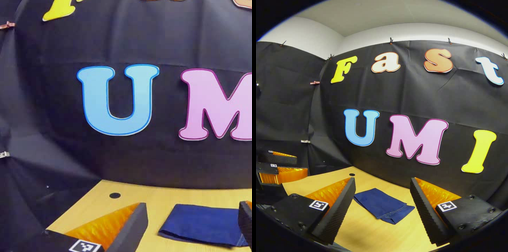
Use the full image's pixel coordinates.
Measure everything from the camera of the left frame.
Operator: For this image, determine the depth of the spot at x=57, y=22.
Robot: 79.6 cm.
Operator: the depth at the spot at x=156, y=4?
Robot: Roughly 62.3 cm.
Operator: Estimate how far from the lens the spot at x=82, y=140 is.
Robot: 89.6 cm from the camera.
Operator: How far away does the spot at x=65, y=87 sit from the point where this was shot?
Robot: Looks like 83.5 cm.
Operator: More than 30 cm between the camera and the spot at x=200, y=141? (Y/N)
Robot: Y
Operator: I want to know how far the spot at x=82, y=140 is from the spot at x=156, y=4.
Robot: Somewhere around 77.0 cm.
